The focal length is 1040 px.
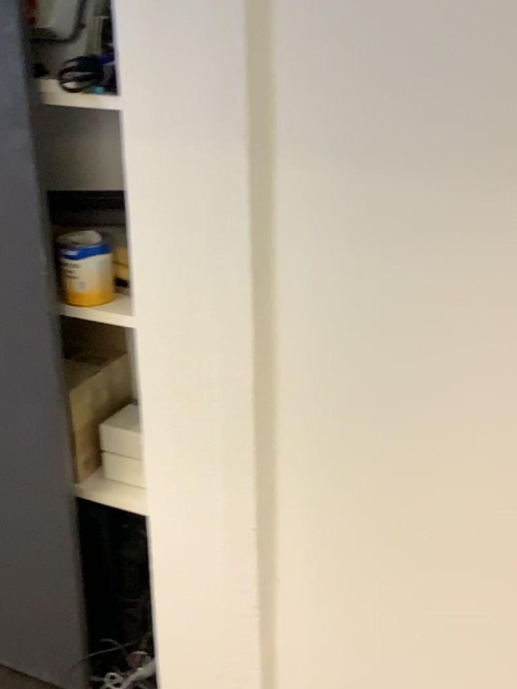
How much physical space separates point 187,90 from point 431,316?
19.3 inches

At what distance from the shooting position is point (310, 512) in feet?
5.66

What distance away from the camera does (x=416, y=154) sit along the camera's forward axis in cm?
142

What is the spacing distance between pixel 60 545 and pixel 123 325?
1.52 feet

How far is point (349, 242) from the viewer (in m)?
1.52

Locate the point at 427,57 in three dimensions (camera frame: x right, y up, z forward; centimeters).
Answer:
(22, 38, 136)

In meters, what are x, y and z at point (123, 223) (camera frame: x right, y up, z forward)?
(-0.25, 0.22, 1.91)

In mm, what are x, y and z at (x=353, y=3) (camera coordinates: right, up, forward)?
(128, 459, 1383)

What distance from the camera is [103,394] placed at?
2087 mm

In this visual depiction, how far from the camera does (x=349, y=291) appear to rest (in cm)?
154

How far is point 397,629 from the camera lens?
68.0 inches

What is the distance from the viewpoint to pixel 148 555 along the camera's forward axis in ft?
6.30

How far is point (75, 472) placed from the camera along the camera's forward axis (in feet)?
6.89

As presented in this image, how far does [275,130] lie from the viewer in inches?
59.1
